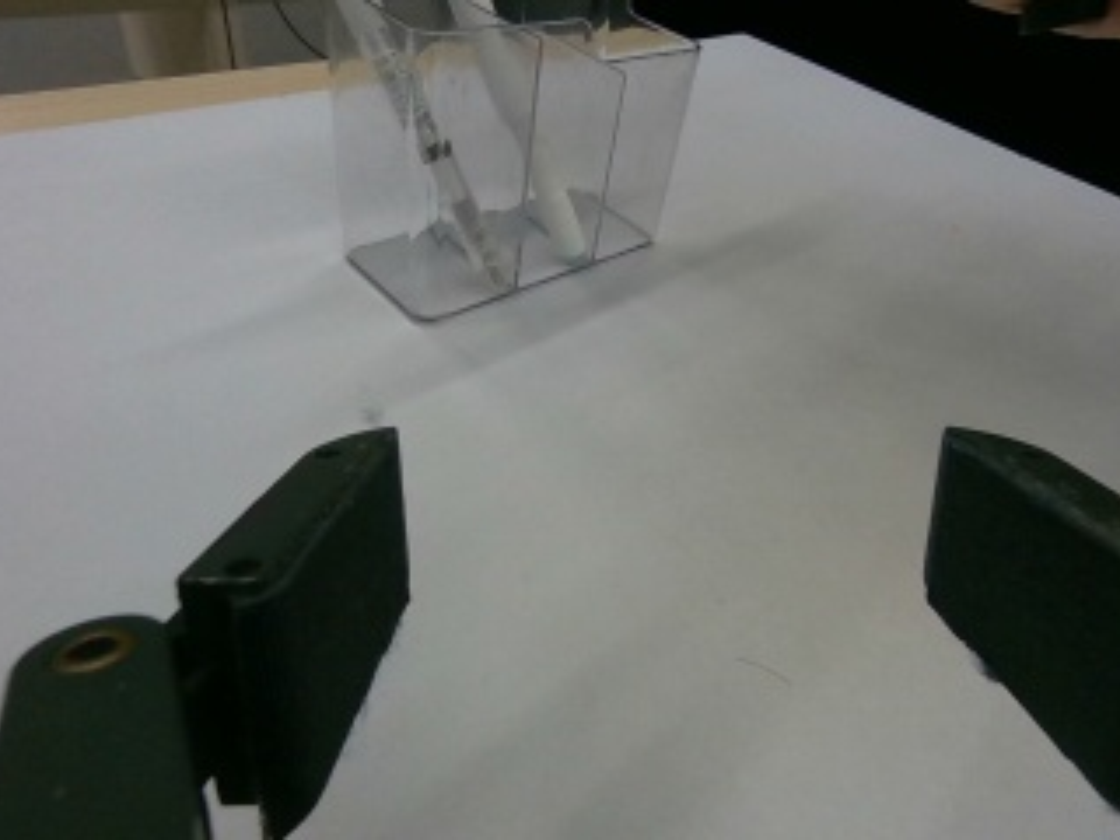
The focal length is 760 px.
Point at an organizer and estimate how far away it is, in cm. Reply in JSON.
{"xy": [509, 99], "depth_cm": 24.0}
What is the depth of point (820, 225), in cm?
38.9
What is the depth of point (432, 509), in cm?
21.6
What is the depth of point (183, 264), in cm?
28.3
